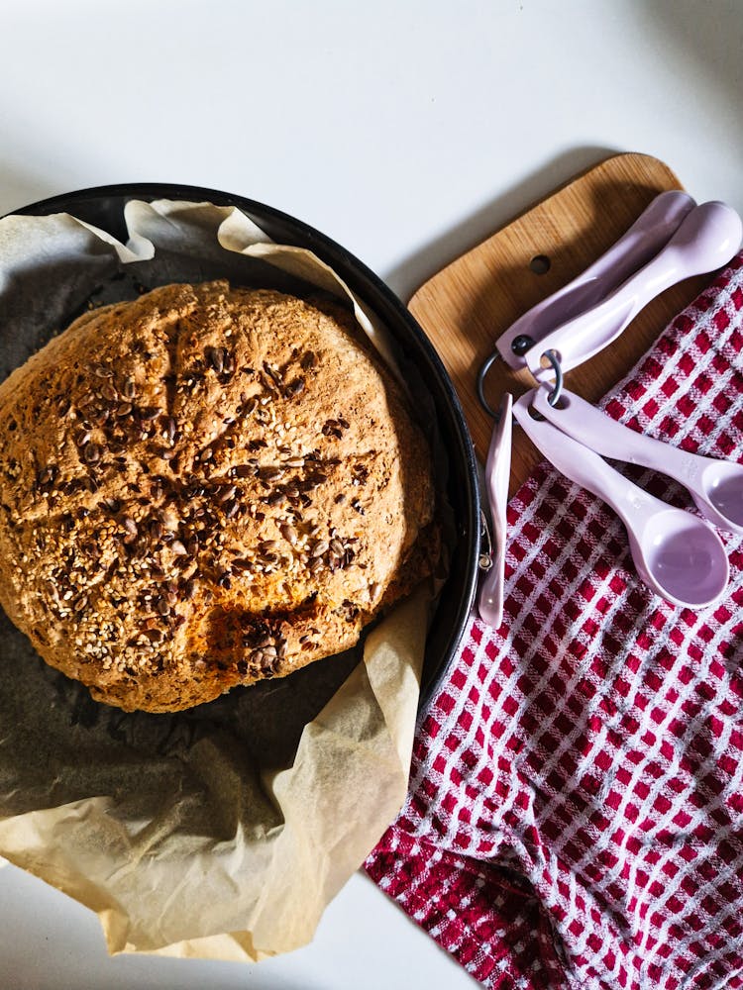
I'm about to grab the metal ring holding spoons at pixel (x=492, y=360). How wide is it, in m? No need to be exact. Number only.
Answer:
0.04
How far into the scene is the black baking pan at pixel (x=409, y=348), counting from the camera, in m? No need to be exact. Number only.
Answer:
0.47
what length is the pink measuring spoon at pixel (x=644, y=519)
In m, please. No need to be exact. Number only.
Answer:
0.12
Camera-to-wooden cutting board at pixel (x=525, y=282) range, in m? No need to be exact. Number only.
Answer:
0.52
